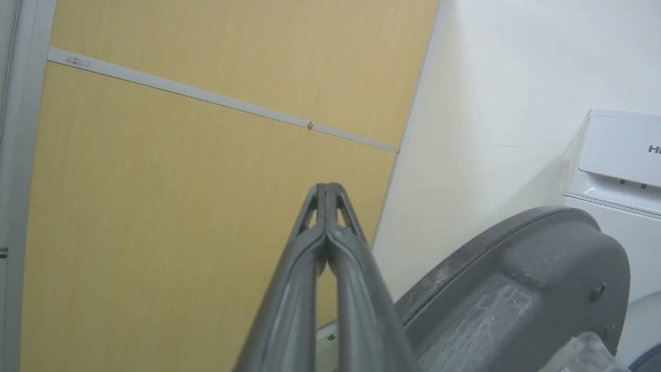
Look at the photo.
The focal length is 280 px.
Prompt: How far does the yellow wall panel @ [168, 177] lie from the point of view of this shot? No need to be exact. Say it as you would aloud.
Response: Fifty centimetres

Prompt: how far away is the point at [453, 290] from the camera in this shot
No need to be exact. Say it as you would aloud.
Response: Fourteen centimetres

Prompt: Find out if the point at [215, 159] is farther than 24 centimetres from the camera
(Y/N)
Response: Y

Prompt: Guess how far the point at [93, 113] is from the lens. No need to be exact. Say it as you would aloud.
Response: Forty centimetres

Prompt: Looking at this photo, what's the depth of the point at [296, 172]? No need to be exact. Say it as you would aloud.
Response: Seventy-two centimetres

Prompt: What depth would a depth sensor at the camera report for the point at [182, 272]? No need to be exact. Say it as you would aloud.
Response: Fifty-eight centimetres

